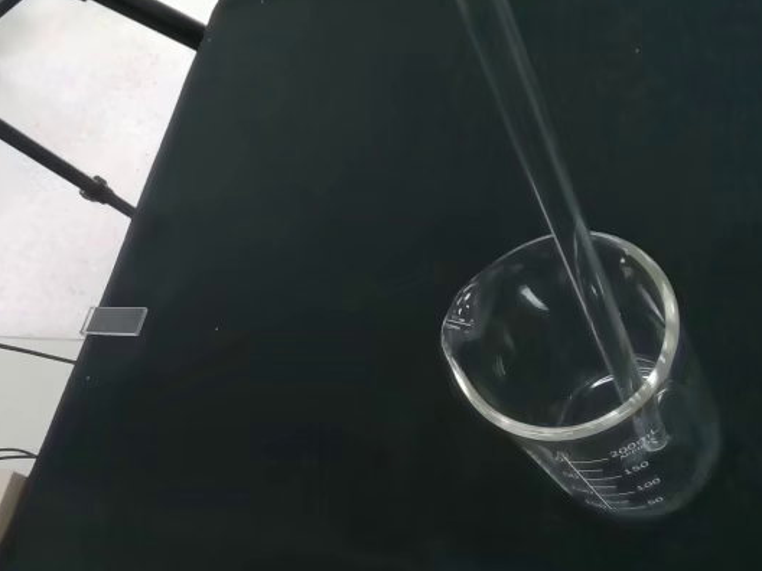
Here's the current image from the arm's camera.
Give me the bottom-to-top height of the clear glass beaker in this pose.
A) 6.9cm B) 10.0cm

B) 10.0cm

